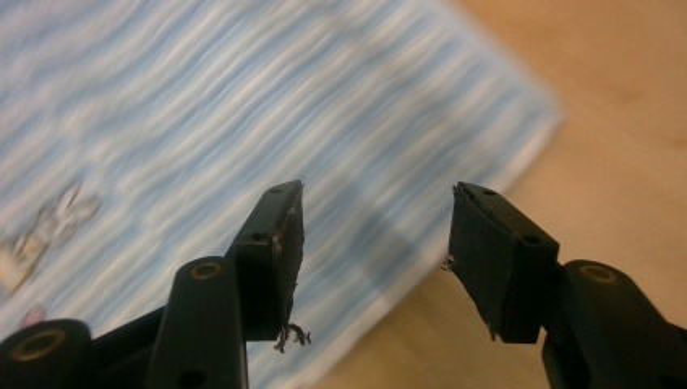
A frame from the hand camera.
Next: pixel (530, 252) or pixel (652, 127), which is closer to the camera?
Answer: pixel (530, 252)
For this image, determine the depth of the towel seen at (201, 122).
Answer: about 168mm
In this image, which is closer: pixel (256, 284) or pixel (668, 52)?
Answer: pixel (256, 284)
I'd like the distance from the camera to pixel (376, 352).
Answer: about 153mm
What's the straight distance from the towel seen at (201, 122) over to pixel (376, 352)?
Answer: about 133mm
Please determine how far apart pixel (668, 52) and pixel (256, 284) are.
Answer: about 224mm
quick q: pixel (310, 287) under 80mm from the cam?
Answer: no
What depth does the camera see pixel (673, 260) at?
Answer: about 159mm
